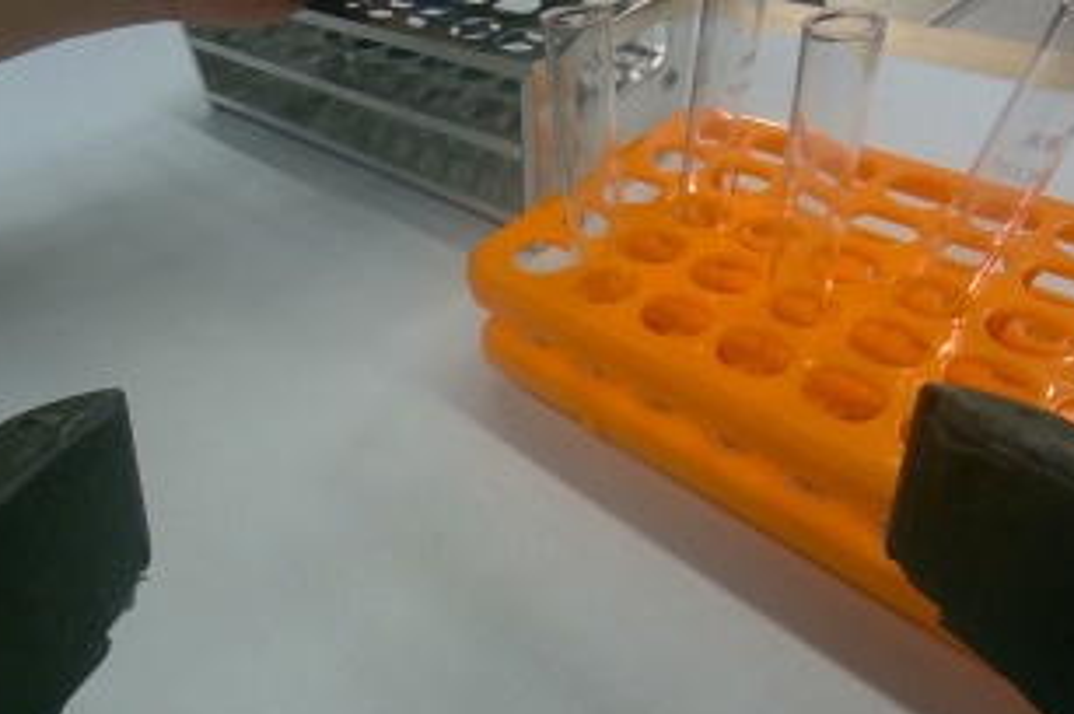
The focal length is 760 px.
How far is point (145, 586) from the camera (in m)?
0.21
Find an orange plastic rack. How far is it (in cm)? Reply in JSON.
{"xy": [764, 407], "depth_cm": 17.1}
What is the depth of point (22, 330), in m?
0.30
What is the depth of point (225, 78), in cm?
40.4
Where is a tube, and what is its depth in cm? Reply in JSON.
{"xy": [841, 54], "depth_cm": 14.7}
